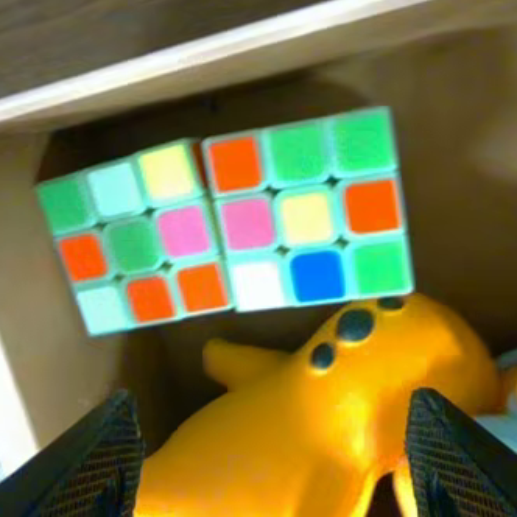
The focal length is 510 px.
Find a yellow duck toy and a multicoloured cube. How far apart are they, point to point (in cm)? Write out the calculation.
Yellow duck toy: pixel (285, 452), depth ≈ 16.0 cm
Multicoloured cube: pixel (288, 239), depth ≈ 15.6 cm
Offset in the image plane ≈ 6.7 cm
Depth offset = 16.0 − 15.6 = 0.4 cm
Distance = √(offset in the image plane² + depth offset²) = √(6.7² + 0.4²) = 6.7 cm
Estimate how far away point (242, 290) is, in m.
0.162
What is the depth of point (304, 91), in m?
0.200
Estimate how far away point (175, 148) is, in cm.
15.6
